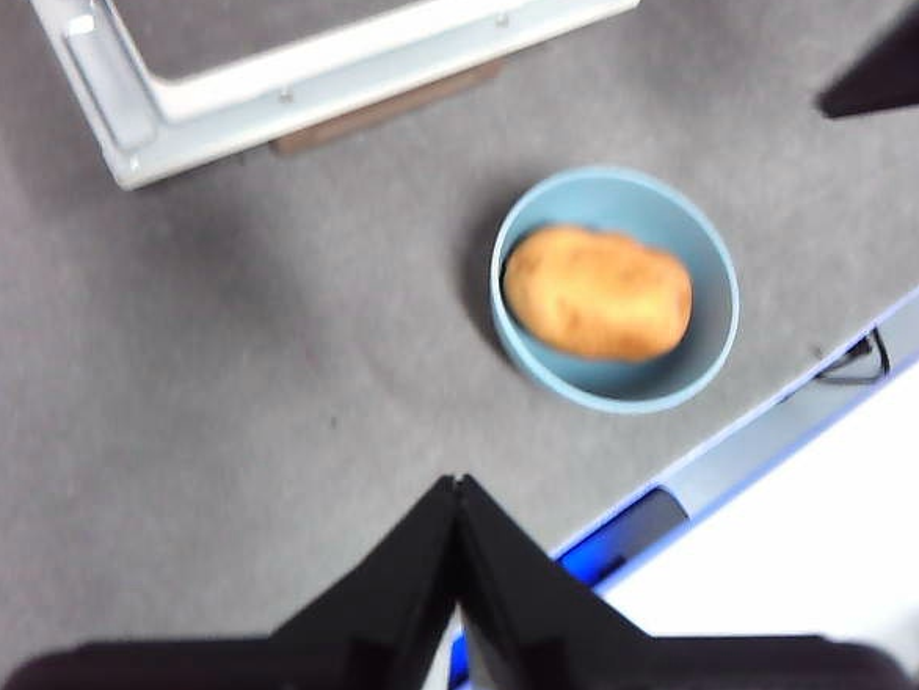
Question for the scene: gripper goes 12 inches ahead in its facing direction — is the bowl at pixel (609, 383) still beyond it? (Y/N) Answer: N
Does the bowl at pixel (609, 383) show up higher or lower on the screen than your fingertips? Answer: Higher
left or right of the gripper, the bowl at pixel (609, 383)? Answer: Right
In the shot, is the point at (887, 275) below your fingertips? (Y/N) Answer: N
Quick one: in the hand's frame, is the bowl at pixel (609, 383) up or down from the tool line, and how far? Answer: 2.7 inches down
